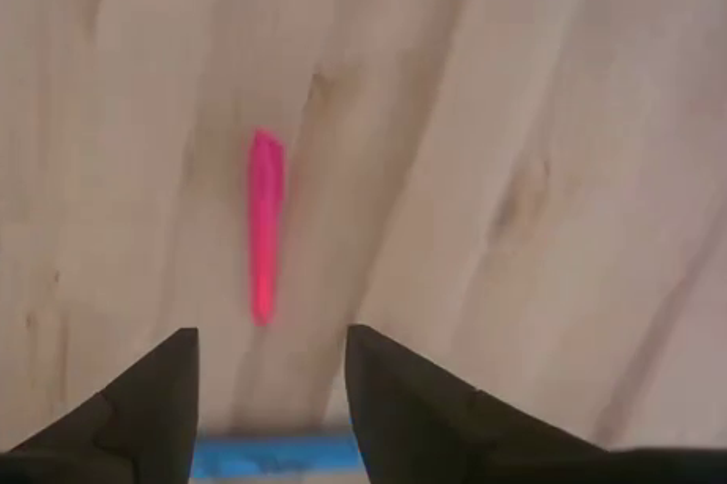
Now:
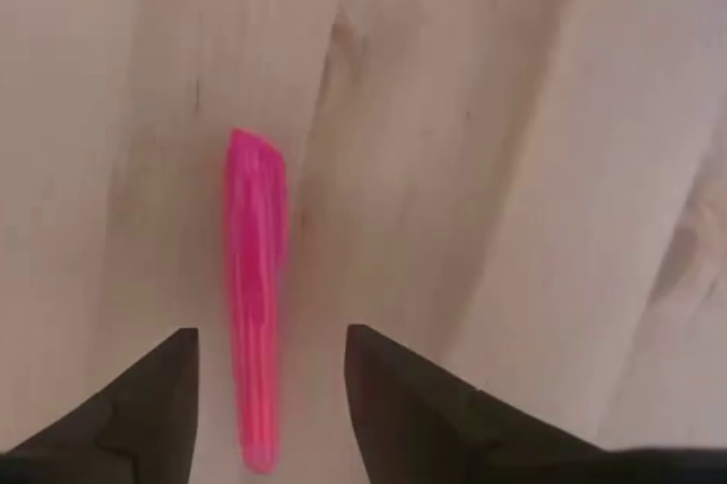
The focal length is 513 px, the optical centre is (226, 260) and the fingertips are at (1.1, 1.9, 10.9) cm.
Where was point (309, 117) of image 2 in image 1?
[300, 121]
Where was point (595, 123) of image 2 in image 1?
[463, 130]
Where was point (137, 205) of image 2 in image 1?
[199, 167]
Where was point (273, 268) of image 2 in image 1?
[275, 209]
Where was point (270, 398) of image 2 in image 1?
[271, 280]
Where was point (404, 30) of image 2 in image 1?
[355, 76]
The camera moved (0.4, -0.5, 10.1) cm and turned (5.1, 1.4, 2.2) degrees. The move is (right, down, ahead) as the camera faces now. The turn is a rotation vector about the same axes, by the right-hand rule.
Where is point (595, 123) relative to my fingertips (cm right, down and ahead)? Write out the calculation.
Match in image 1: (463, 130)
Lens distortion: small
With the camera's turn undone = (463, 130) rotated by (-5.1, -1.4, -2.2) degrees = (440, 170)
Shift in x = 440 - 595 = -155 px
Pixels from centre = 440 - 226 = 214 px
Depth = (focal length * move right - pixels from centre * move ahead) / shift = (513 * 0.4 - 214 * 10.1) / (-155) = (205.2 - 2161.4) / (-155) = -1956.2 / (-155) = 12.6 cm
Right of the camera = (x - centre x) * depth / focal length = (595 - 226) * 12.6 / 513 = 9.1 cm
Down from the camera = (y - centre y) * depth / focal length = (123 - 260) * 12.6 / 513 = -3.4 cm
Offset = (right, down, depth) - fingertips = (9.1, -3.4, 12.6) - (1.1, 1.9, 10.9) = (8.0, -5.3, 1.7) cm
Is that point where the fingertips would close? no
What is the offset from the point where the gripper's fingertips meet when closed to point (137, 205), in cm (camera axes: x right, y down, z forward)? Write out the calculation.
Match in image 1: (199, 167)
Lens distortion: small
With the camera's turn undone = (199, 167) rotated by (-5.1, -1.4, -2.2) degrees = (184, 215)
Shift in x = 184 - 137 = 47 px
Pixels from centre = 184 - 226 = -42 px
Depth = (focal length * move right - pixels from centre * move ahead) / shift = (513 * 0.4 - (-42) * 10.1) / 47 = (205.2 - (-424.2)) / 47 = 629.4 / 47 = 13.4 cm
Right of the camera = (x - centre x) * depth / focal length = (137 - 226) * 13.4 / 513 = -2.3 cm
Down from the camera = (y - centre y) * depth / focal length = (205 - 260) * 13.4 / 513 = -1.4 cm
Offset = (right, down, depth) - fingertips = (-2.3, -1.4, 13.4) - (1.1, 1.9, 10.9) = (-3.4, -3.3, 2.5) cm
Is that point where the fingertips would close? no
